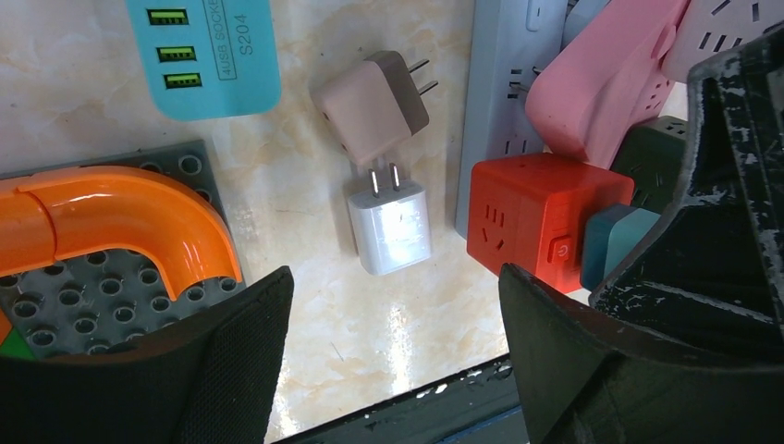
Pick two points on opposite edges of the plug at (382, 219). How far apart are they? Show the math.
Real span ~ 4.2 cm
Opposite edges: (353, 226), (426, 211)
Apparent span = sqrt((426 - 353)**2 + (226 - 211)**2) = 75 px
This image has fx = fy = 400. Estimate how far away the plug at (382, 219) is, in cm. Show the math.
Distance = focal length * real span / apparent span = 400 * 4.2 / 75 = 22.4 cm
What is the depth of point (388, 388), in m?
0.299
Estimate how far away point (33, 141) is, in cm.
16.2
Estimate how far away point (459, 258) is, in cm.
28.2
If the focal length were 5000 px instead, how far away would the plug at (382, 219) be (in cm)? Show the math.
Distance = focal length * real span / apparent span = 5000 * 4.2 / 75 = 280.0 cm
